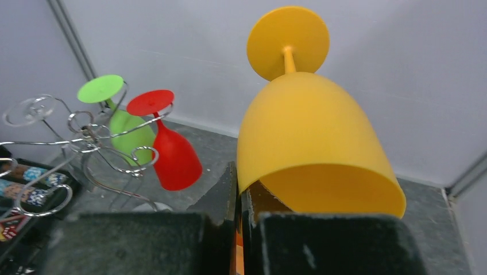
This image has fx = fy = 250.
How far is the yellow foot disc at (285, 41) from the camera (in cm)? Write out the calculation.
Actual size: about 7.1 cm
Opposite edges: (247, 49), (328, 34)
Size in pixels = sqrt((328 - 247)^2 + (49 - 34)^2) = 82 px
Depth = focal length * actual size / size in pixels = 250 * 7.1 / 82 = 21.6 cm
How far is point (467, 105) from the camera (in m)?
0.537
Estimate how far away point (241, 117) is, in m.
0.785
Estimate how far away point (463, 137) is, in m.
0.587
